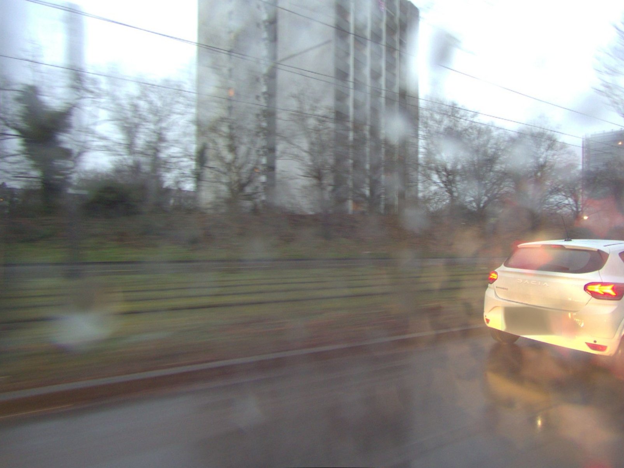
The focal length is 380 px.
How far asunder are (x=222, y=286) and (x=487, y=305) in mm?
7303

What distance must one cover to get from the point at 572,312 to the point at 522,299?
0.46 m

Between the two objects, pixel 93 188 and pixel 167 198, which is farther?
pixel 167 198

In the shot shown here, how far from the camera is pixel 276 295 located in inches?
341

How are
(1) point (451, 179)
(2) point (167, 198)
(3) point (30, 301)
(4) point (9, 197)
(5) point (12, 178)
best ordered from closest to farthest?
(3) point (30, 301)
(5) point (12, 178)
(4) point (9, 197)
(2) point (167, 198)
(1) point (451, 179)

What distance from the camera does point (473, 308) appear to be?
4.39 m

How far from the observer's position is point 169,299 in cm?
799

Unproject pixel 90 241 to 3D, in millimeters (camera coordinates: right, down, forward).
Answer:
(-12250, 420, 22047)

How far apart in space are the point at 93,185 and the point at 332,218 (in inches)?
672

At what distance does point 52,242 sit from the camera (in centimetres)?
2119

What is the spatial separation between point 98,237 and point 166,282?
45.9ft

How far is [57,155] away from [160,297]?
22.2 m

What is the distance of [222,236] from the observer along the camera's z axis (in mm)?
25929

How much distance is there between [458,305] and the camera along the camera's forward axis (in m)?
4.63

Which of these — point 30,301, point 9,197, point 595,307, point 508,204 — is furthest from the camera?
point 508,204

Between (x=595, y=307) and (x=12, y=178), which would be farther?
(x=12, y=178)

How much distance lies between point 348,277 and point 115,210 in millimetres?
19178

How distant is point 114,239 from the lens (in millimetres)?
22685

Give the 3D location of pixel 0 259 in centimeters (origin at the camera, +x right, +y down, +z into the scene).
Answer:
(-1413, 110, 1824)

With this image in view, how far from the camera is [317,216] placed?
32.0m

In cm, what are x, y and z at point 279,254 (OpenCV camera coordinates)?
(-202, 127, 2430)

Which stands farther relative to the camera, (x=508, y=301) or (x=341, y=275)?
(x=341, y=275)

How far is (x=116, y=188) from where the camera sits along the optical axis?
25.0 m
